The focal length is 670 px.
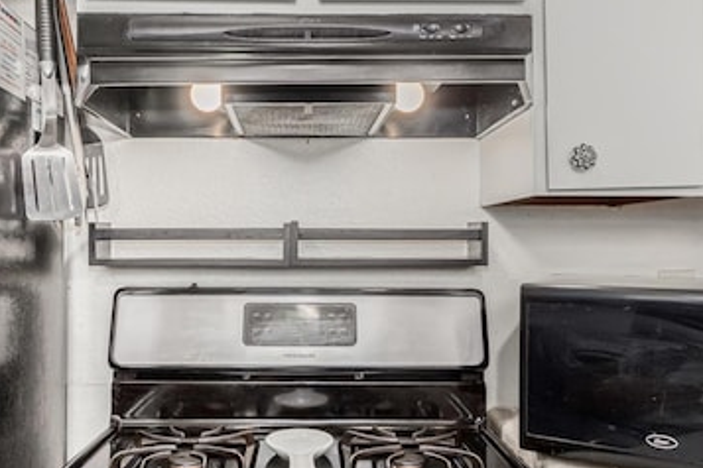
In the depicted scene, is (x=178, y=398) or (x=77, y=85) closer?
(x=77, y=85)

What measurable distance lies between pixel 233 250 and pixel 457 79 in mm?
596

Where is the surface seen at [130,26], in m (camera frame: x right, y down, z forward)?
(-0.34, -0.32, 1.02)

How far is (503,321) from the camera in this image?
146 cm

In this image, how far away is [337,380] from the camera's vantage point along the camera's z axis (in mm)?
1342

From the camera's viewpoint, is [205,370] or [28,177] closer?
[28,177]

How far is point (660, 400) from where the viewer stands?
1033mm

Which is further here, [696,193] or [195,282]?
[195,282]

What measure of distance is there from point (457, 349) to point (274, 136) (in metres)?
0.58

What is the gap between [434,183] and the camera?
1.45 m

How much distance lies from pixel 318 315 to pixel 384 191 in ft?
1.00

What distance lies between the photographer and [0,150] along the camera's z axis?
1029 mm

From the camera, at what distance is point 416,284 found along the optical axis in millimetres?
1449

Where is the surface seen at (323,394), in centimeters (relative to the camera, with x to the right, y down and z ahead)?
(-6, 33, 134)

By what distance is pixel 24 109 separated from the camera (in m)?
1.14

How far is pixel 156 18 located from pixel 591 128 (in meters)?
0.73

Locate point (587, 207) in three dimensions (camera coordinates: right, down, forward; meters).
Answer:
(0.50, -0.06, 1.45)

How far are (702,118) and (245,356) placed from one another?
930 mm

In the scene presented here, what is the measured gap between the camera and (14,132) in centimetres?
109

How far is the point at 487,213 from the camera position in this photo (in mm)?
1458

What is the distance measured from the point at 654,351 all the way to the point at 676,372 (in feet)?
0.14
